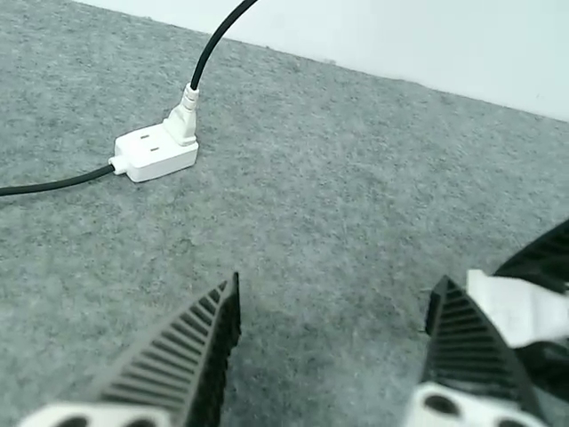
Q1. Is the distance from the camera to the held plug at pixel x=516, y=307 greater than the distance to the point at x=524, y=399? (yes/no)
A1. yes

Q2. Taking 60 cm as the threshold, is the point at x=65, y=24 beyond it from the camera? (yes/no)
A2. no

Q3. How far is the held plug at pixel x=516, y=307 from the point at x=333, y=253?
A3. 17.3 cm

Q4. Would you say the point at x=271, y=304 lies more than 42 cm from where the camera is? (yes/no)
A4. no

